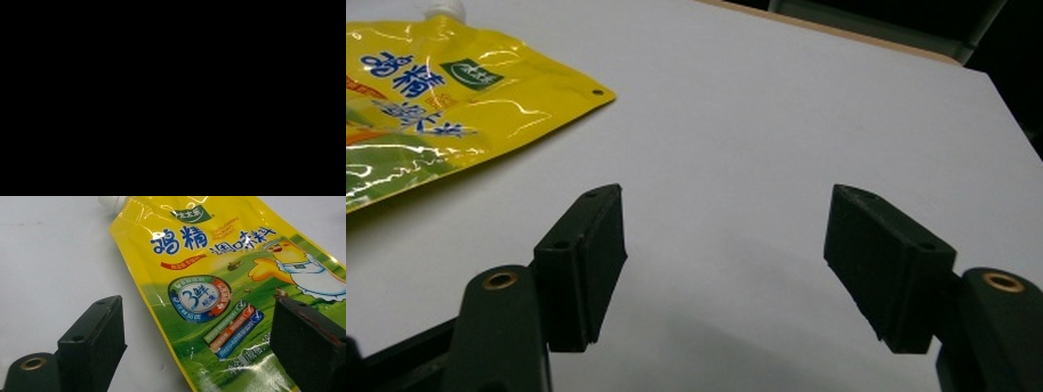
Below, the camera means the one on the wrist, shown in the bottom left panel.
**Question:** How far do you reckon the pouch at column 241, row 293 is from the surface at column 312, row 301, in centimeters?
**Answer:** Straight line: 3.9 centimeters.

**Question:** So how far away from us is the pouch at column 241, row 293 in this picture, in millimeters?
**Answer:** It's 151 millimeters away.

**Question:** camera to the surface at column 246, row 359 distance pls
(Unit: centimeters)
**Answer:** It's 12.0 centimeters away.

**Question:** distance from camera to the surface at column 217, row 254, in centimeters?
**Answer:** Its depth is about 18.6 centimeters.

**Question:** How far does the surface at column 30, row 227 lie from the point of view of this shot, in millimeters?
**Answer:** I'd say 198 millimeters.

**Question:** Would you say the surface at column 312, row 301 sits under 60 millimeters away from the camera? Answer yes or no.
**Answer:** no

